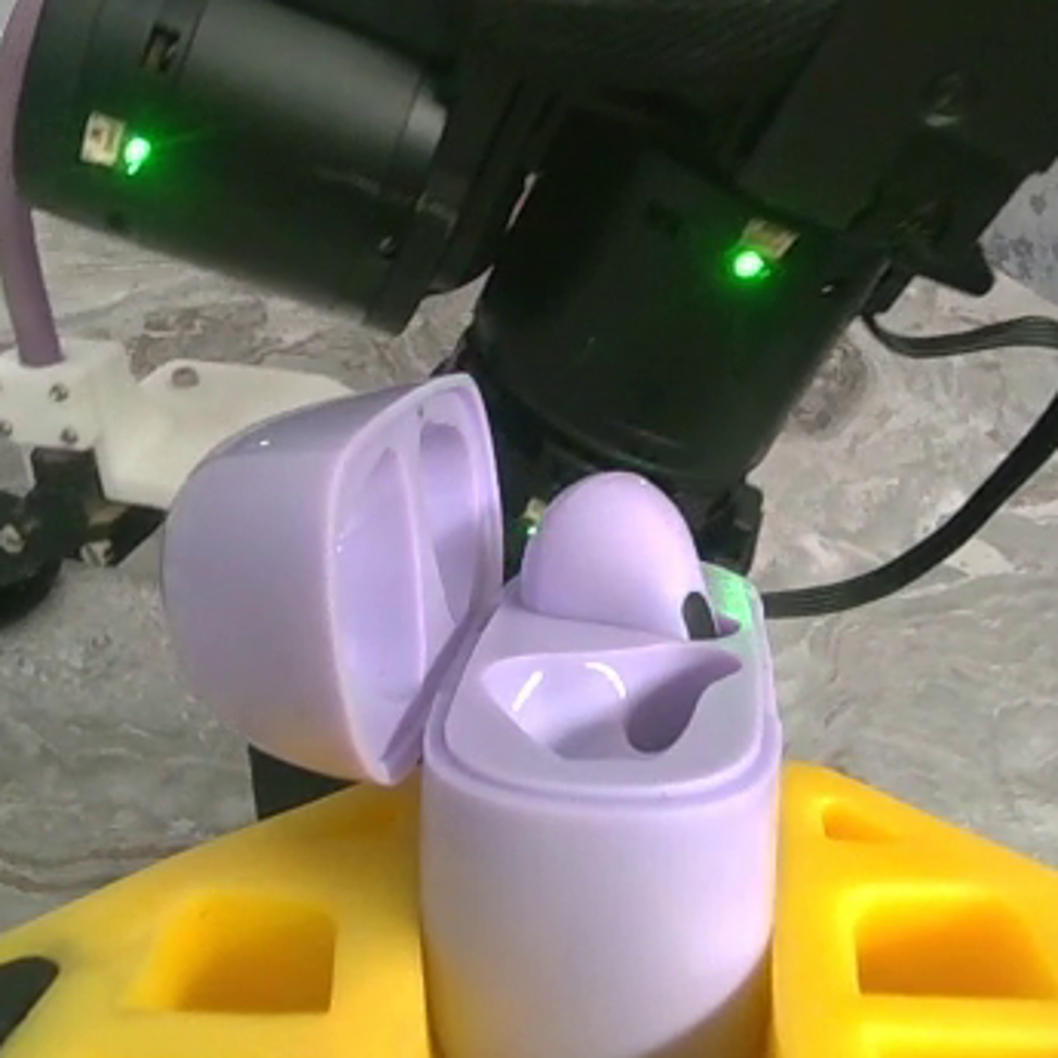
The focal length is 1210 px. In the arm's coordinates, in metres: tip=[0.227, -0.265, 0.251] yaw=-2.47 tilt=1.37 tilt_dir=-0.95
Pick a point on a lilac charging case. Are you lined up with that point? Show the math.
Lilac charging case: at (599, 878)
Going straight down, the gripper lands at: (599, 841)
Error right in the picture ~ -0.006 m
Error up in the picture ~ -0.019 m
Picture right, in the arm's axes = (cos(yaw), sin(yaw)) = (cos(-2.47), sin(-2.47)) = (-0.783, -0.622)
Picture up, in the arm's axes = (-sin(yaw), cos(yaw)) = (0.622, -0.783)
Move = error right * picture right + error up * picture up = -0.006 * (-0.783, -0.622) + (-0.019) * (0.622, -0.783) = (-0.007, 0.019) m
New position = tip + move = (0.227, -0.265) + (-0.007, 0.019) = (0.220, -0.246) m
Distance to move = sqrt((-0.007)**2 + 0.019**2) = 0.02025 m
Lined up (within 0.02 m)? 0.02025 >= 0.02, so no
